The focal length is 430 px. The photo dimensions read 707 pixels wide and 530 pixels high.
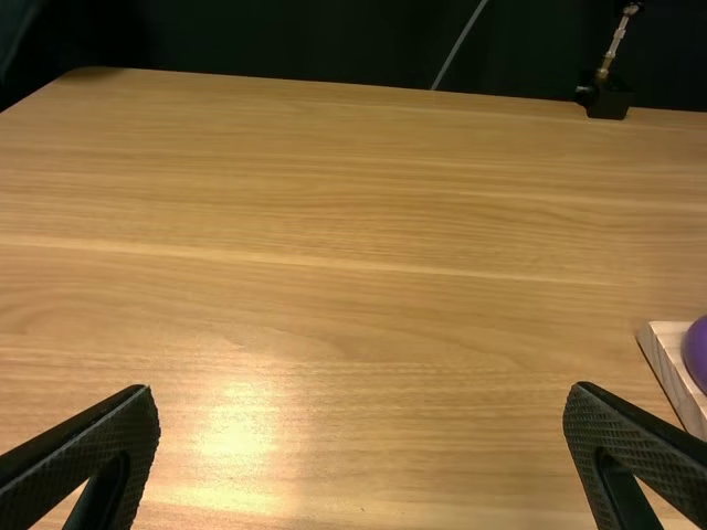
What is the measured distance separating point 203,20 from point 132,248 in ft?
1.268

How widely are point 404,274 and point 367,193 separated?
0.341ft

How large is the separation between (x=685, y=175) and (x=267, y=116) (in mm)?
449

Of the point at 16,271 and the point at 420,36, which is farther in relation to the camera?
the point at 420,36

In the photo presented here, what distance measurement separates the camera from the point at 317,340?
26.2 cm

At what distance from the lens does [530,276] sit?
315mm

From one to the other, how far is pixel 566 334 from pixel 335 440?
0.163 meters

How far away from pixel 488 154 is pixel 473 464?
12.98 inches

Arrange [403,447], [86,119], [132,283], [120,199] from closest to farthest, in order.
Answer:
[403,447] → [132,283] → [120,199] → [86,119]

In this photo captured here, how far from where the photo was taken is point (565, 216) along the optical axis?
373mm

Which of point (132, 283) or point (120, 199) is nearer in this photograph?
point (132, 283)

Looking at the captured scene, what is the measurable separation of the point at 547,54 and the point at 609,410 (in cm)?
61.6

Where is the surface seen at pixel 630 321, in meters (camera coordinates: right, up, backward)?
(0.183, -0.039, -0.286)

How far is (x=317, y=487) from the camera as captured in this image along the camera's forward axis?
0.199 meters

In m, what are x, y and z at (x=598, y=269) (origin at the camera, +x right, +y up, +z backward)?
(0.182, -0.005, -0.324)

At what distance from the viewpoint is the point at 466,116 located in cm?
51.8

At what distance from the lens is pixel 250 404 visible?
0.748 ft

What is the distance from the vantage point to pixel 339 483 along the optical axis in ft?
0.659

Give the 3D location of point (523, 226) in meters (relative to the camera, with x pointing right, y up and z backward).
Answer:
(0.138, 0.030, -0.360)

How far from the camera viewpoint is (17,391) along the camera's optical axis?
8.91 inches

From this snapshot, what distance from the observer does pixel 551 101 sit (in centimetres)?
57.0

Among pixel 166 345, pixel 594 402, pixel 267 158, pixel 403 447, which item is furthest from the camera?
pixel 267 158

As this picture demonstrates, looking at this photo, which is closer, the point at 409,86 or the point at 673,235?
the point at 673,235
